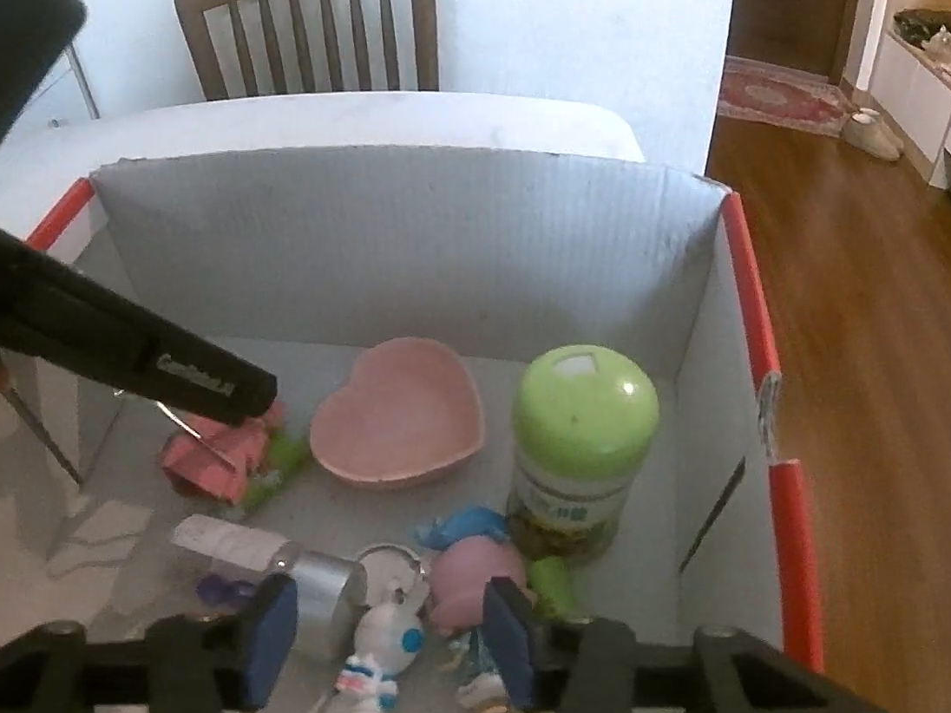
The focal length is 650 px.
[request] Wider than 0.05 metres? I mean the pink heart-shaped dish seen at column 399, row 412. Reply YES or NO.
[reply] YES
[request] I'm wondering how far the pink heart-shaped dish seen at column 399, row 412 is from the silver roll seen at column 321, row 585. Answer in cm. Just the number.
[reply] 9
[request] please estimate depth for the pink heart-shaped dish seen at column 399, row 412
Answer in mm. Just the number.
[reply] 265
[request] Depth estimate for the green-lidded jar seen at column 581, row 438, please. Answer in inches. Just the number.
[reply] 7
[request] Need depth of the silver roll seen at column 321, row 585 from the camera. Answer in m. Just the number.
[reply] 0.20
